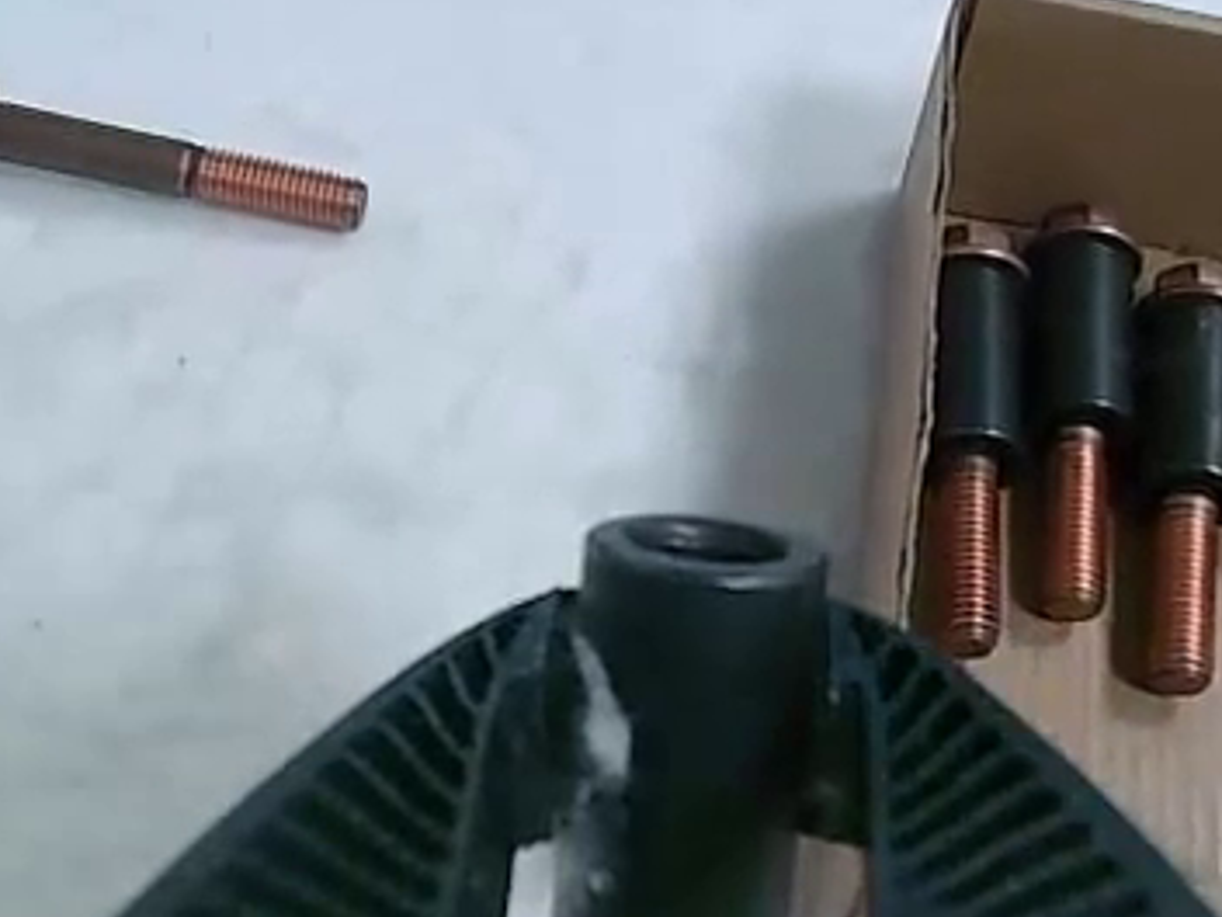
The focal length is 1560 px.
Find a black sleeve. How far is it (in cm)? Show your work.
Location: (678, 783)
Opposite edges: (574, 762), (802, 788)
Size in pixels = √((802 - 574)² + (788 - 762)²) = 229 px
Actual size ≈ 1.9 cm
Depth = focal length · actual size / size in pixels = 1560 · 1.9 / 229 = 12.9 cm
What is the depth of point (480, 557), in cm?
23.4
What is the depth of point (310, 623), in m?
0.224
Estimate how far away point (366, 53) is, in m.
0.295
